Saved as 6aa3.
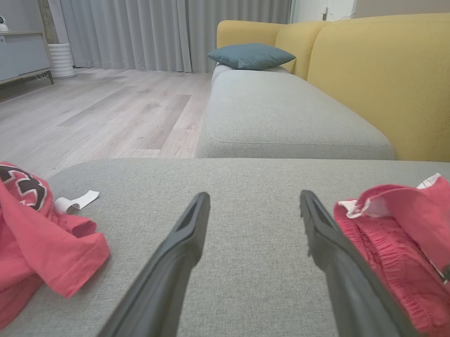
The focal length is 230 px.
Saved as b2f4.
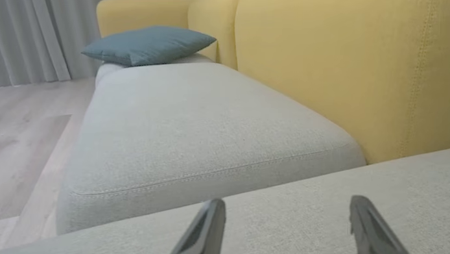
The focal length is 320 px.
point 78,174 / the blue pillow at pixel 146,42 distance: 117.3cm
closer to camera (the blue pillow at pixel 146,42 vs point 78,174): Point 78,174
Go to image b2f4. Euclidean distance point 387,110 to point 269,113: 25.0cm
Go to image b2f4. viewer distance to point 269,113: 71.3cm
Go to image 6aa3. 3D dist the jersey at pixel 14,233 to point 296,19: 342.1cm
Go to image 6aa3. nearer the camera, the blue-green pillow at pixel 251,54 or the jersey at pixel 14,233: The jersey
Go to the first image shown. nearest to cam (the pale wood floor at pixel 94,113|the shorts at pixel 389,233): The shorts
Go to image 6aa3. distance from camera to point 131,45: 344.3cm
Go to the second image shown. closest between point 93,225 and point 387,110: Point 93,225
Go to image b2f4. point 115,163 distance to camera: 55.3cm
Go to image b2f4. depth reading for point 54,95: 289.1cm
